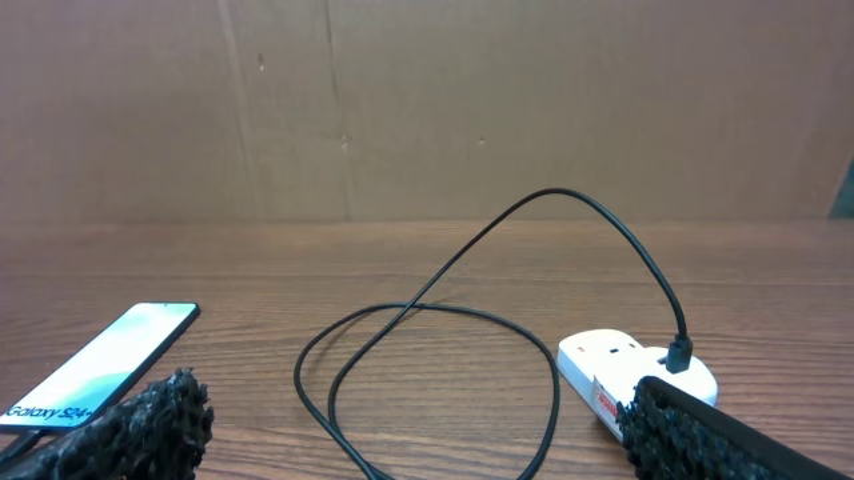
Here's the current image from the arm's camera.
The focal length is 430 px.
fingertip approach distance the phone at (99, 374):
21 cm
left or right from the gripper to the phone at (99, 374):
left
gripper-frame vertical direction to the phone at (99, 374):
down
